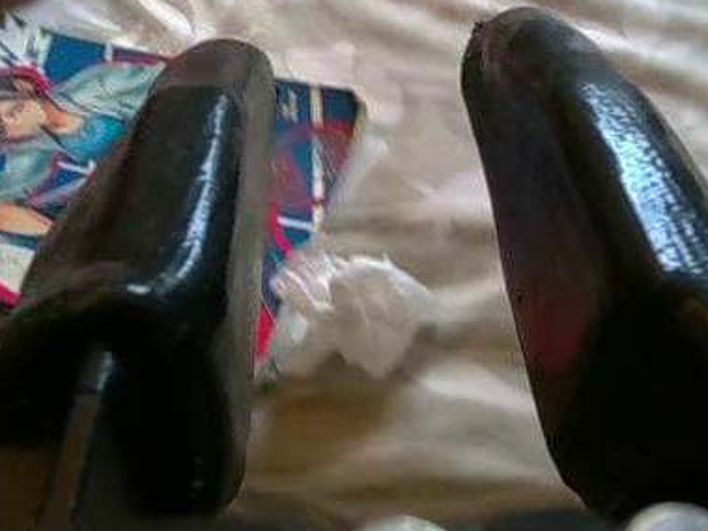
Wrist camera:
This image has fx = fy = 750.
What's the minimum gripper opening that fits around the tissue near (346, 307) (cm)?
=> Around 6.3cm across.
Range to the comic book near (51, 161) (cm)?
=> 35.7cm or so.
